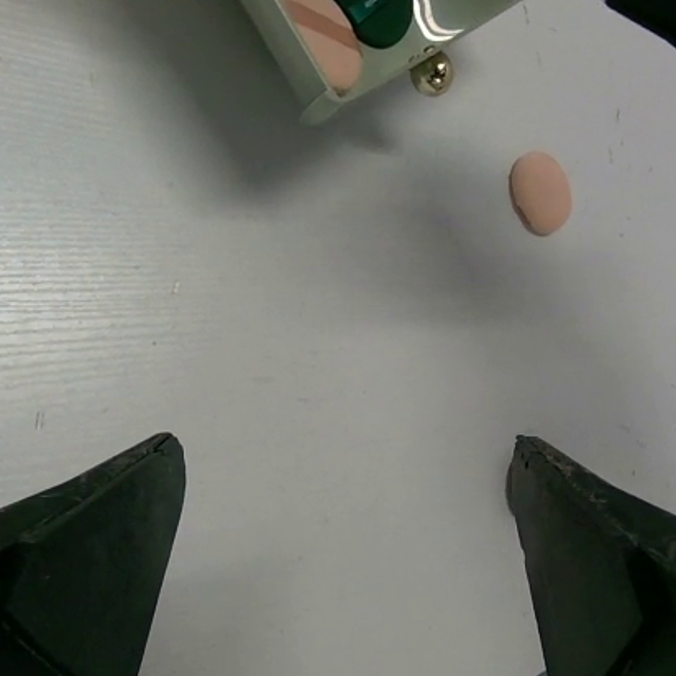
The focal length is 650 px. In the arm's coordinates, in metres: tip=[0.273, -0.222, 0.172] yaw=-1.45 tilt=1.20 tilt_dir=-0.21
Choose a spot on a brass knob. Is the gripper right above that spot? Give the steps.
Brass knob: at (433, 76)
Where the gripper would land: (118, 472)
Offset right in the image ≈ 0.122 m
Offset up in the image ≈ 0.205 m
Image right, in the arm's axes = (cos(yaw), sin(yaw)) = (cos(-1.45), sin(-1.45)) = (0.121, -0.993)
Image up, in the arm's axes = (-sin(yaw), cos(yaw)) = (0.993, 0.121)
Move = offset right × image right + offset up × image up = 0.122 × (0.121, -0.993) + 0.205 × (0.993, 0.121) = (0.218, -0.096) m
Goal = tip + move = (0.273, -0.222) + (0.218, -0.096) = (0.491, -0.318) m
Distance to move = √(0.218² + (-0.096)²) = 0.238 m
Lined up (within 0.02 m)? 0.238 ≥ 0.02, so no
